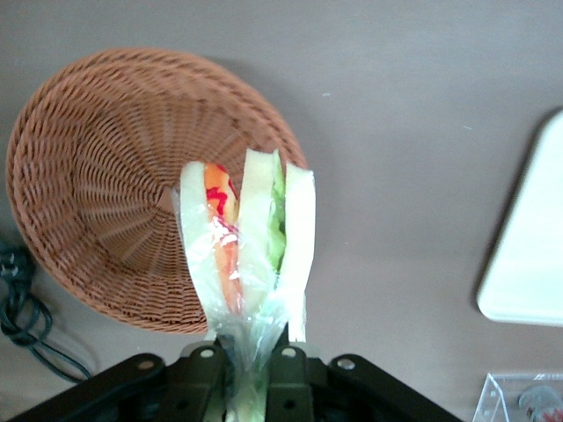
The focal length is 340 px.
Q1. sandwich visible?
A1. yes

